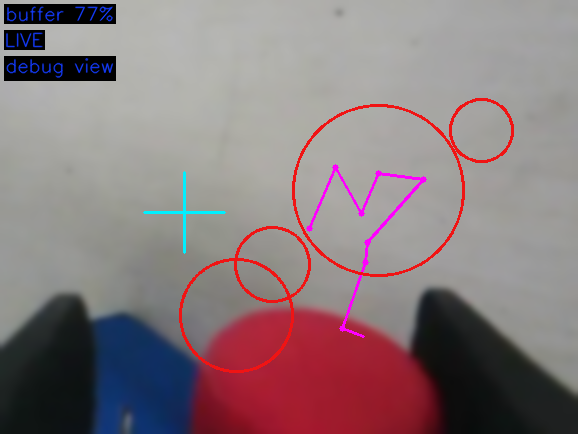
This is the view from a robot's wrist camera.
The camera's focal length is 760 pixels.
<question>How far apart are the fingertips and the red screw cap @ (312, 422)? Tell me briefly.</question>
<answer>Around 3.2 centimeters, I'd say.</answer>
